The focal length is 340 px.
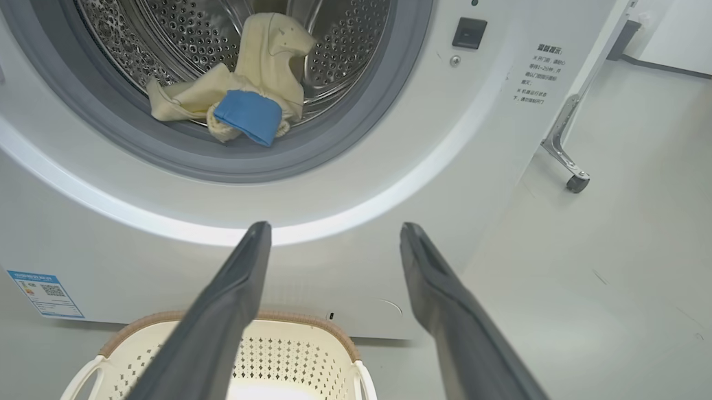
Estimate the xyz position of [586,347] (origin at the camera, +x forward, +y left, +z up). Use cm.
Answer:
(61.2, -40.2, -25.9)

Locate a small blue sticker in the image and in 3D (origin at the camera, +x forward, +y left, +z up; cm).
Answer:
[44,293], at (41.5, 41.6, -12.7)

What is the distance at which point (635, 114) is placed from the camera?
5.651 feet

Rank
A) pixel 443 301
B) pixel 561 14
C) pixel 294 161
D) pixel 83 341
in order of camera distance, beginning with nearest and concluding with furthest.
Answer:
pixel 443 301, pixel 561 14, pixel 294 161, pixel 83 341

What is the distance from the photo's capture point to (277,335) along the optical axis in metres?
0.42

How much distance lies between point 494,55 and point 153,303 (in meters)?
0.49

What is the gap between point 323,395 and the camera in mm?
453

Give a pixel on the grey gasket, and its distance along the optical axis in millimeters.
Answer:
(123, 140), 294 millimeters

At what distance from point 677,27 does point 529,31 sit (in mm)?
3671

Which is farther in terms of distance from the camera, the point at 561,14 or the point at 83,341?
the point at 83,341

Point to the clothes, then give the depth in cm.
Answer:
(270,55), 41.2 cm

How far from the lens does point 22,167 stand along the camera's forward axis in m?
0.28

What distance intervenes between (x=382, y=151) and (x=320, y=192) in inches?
3.13

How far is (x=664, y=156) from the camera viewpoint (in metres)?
1.34

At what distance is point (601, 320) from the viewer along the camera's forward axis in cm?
66.6

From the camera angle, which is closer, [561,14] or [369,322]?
[561,14]

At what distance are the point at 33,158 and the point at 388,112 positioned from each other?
337 mm

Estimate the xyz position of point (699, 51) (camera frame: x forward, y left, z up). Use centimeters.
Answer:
(277.9, -289.4, 124.8)

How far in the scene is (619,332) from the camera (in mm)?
651

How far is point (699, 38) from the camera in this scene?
2711mm
